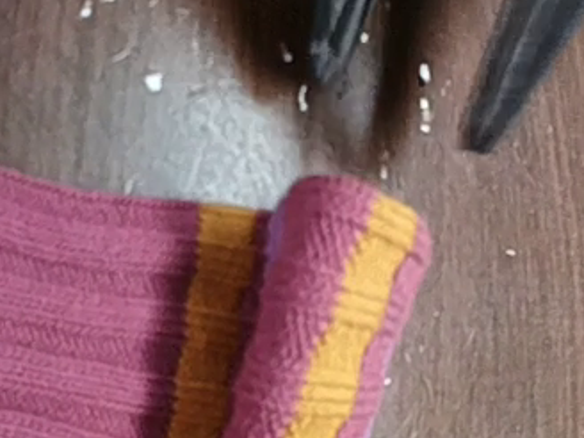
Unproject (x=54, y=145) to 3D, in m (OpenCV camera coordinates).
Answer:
(-0.038, -0.012, 0.090)

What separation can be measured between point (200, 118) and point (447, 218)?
0.061 metres

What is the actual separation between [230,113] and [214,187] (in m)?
0.014

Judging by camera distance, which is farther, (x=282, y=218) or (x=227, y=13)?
(x=227, y=13)

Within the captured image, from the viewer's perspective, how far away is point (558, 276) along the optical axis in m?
0.154

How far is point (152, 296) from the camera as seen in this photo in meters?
0.090

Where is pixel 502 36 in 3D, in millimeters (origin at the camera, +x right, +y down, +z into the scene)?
(37, -32, 97)

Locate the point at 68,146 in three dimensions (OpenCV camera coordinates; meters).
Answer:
(-0.036, -0.012, 0.091)

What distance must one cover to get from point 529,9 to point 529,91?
0.015 meters

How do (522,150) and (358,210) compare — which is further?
(522,150)

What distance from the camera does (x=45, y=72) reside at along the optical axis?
9.0 cm

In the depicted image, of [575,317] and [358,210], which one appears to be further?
[575,317]

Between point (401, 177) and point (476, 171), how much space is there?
25mm

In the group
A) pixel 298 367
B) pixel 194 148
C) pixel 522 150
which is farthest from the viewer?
pixel 522 150

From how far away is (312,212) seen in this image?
81 mm

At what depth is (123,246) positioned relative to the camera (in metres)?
0.089

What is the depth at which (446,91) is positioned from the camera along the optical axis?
138mm

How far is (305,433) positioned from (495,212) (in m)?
0.087

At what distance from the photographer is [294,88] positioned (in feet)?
0.378

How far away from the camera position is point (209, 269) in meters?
0.094

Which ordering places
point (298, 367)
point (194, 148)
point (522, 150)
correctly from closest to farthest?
point (298, 367), point (194, 148), point (522, 150)

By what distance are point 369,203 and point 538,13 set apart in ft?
0.153

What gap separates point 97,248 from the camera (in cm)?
8.7
